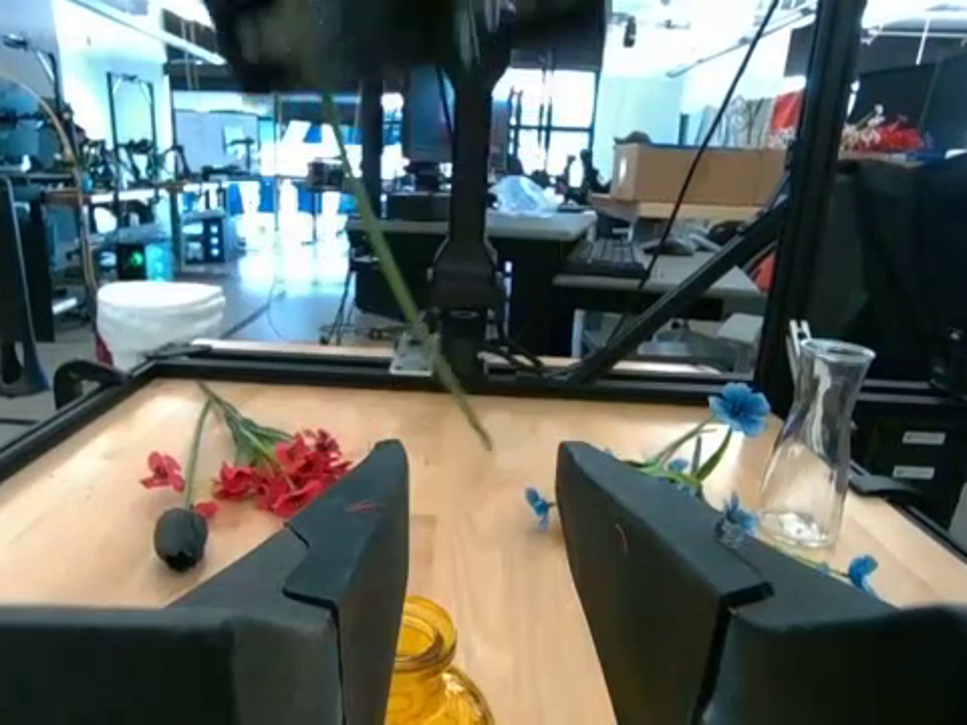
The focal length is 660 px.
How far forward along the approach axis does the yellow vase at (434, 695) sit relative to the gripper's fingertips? 5 centimetres
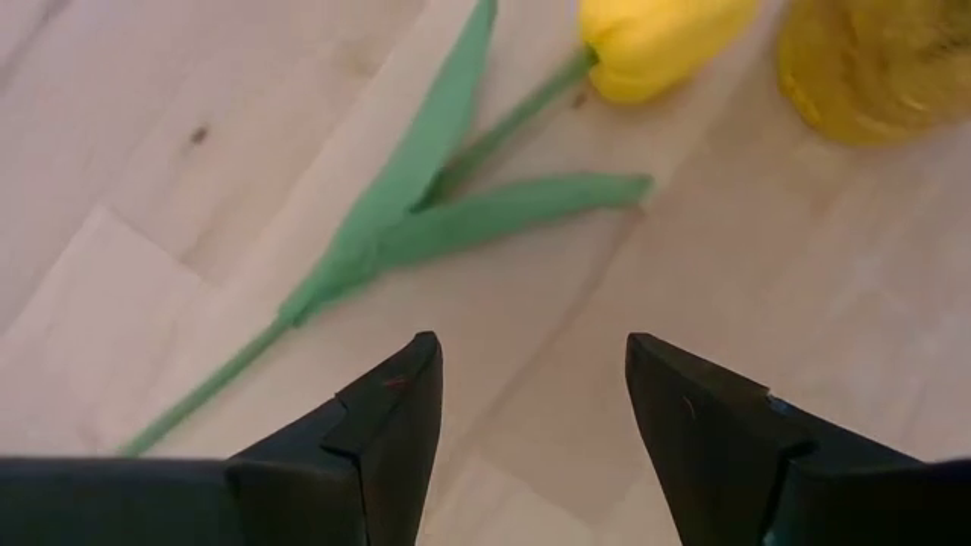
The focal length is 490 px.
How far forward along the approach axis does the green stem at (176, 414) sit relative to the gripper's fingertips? 3 centimetres
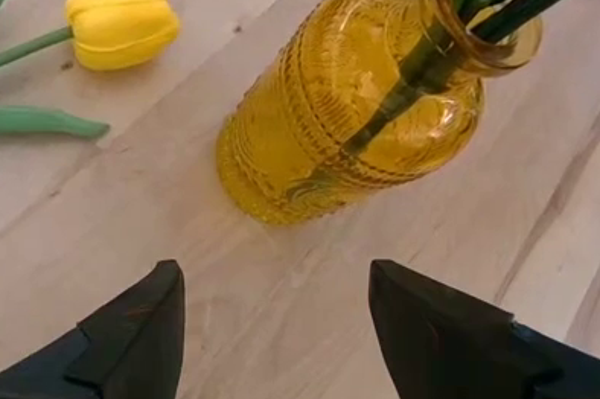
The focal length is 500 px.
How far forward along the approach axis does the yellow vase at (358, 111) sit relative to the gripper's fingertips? 4 centimetres
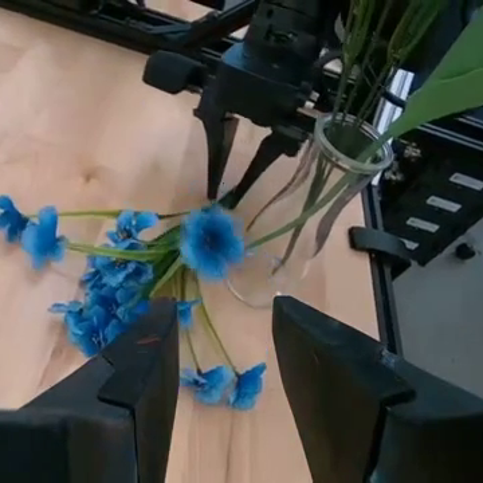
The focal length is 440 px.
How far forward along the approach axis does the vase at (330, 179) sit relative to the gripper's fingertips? 15 centimetres
